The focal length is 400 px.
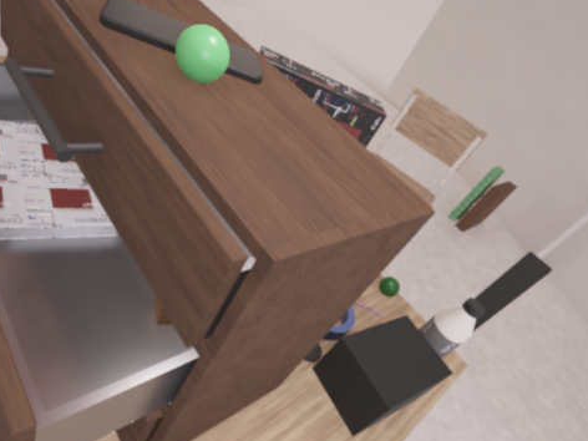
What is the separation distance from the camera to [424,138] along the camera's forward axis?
7.081ft

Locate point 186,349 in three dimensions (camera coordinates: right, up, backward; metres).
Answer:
(-0.105, -0.126, -0.377)

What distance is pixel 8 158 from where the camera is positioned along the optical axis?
43.0cm

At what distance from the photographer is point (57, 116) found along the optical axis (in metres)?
0.359

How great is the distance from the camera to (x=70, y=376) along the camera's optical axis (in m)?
0.310

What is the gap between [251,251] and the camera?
221 millimetres

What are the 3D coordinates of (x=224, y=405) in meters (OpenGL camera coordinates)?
(-0.071, -0.192, -0.399)

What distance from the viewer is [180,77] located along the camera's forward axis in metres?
0.326

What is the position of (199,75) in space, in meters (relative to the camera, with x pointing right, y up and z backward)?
(-0.075, 0.114, -0.316)

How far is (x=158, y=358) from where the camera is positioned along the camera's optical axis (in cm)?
35.7

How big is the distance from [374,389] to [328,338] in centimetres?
14.2

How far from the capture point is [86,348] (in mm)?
333

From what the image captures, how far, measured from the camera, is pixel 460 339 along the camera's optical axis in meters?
0.628

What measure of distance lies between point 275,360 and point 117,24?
33.8 cm

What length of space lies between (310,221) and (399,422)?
1.519 ft

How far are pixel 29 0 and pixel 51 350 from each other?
319mm
